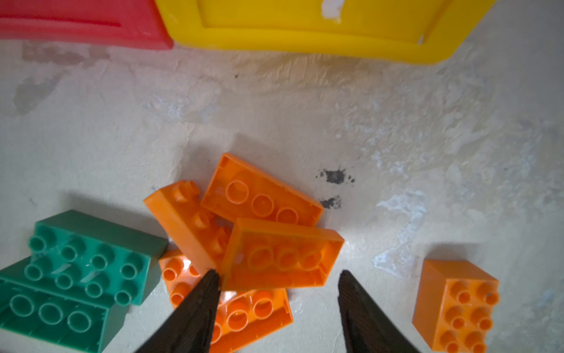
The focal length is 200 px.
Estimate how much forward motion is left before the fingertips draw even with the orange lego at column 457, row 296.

10 mm

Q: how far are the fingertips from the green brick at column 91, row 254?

109 mm

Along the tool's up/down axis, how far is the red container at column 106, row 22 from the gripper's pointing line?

102 mm up

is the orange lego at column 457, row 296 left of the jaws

no

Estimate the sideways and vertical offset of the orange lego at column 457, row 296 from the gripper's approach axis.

104 mm right and 23 mm down

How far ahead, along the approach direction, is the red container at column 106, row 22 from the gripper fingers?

35 mm

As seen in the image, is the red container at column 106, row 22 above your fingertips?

yes

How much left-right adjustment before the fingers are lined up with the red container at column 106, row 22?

67 mm left

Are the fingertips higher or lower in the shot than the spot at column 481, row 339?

higher

